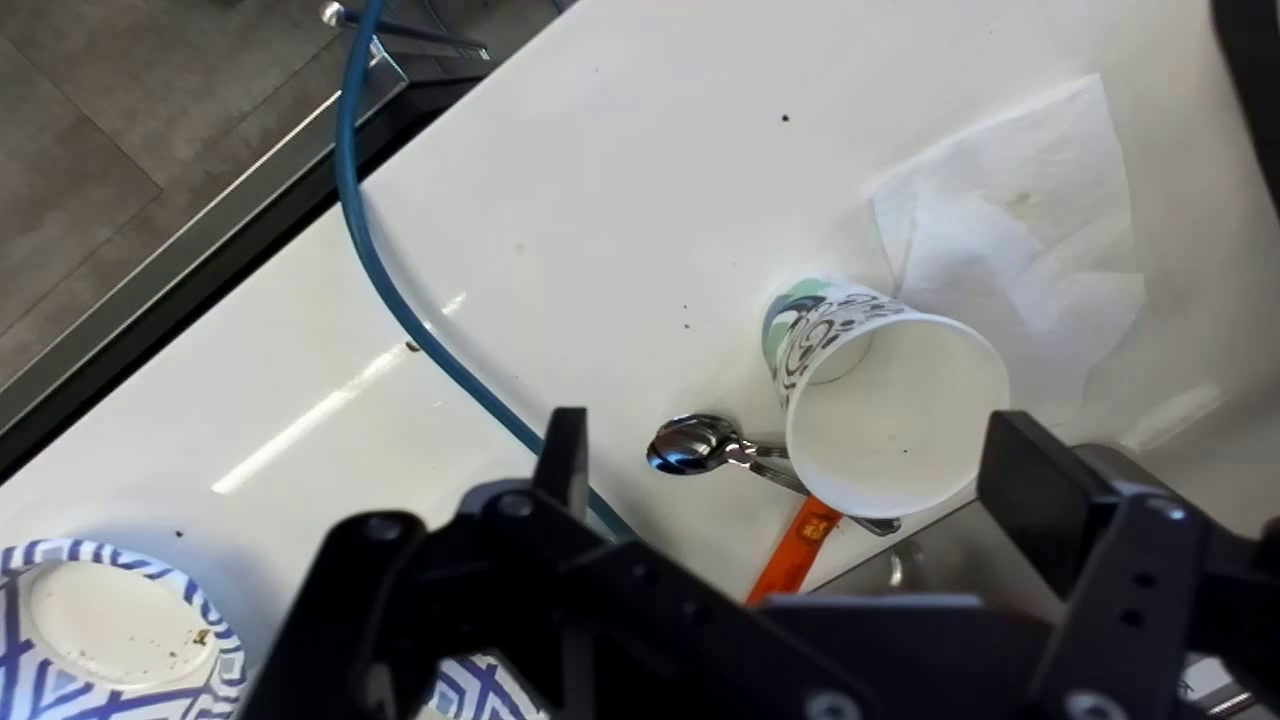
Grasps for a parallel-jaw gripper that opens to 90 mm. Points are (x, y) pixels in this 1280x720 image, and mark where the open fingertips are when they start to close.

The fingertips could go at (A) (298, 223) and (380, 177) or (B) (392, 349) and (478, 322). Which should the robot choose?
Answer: B

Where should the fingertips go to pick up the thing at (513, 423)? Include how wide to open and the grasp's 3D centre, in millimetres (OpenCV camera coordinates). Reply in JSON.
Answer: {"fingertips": [[401, 343], [451, 310]], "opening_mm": 31, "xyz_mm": [-109, -18, 366]}

